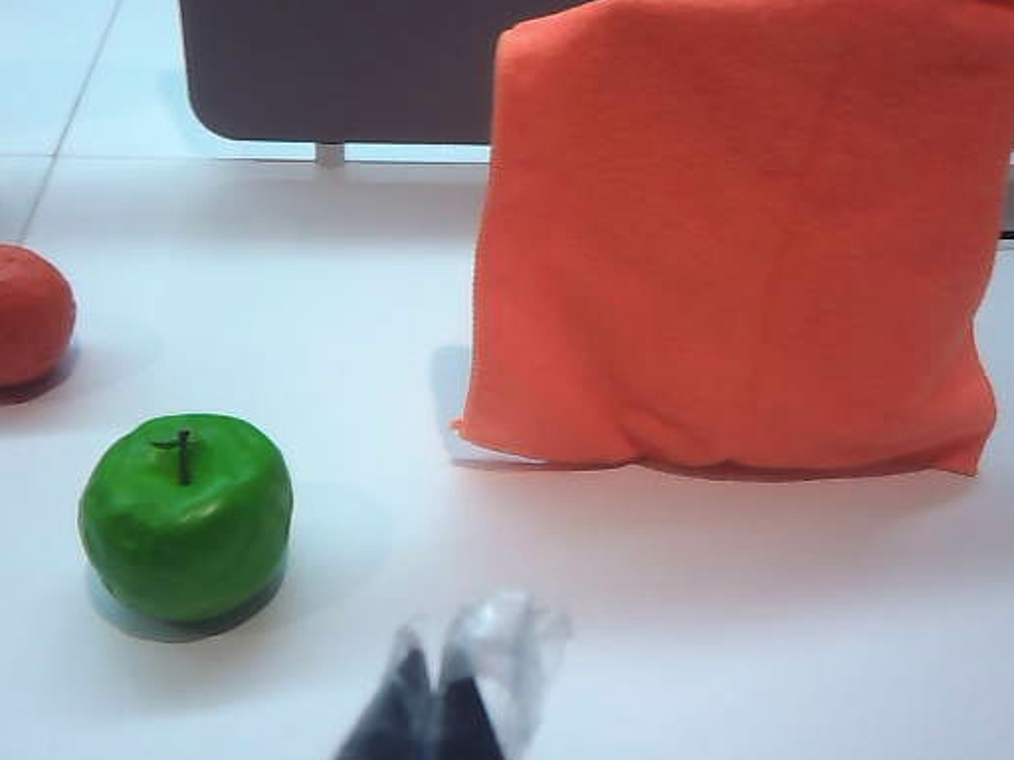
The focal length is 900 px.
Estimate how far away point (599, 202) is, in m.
0.393
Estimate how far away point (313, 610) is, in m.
0.385
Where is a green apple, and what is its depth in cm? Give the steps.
Position in the image: (189, 497)
Edge pixels: (186, 414), (186, 622)
Size in pixels = 622 - 414 = 208 px
Actual size ~ 8.2 cm
Distance from the camera = focal length * actual size / size in pixels = 900 * 8.2 / 208 = 35.5 cm
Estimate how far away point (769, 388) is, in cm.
44.3
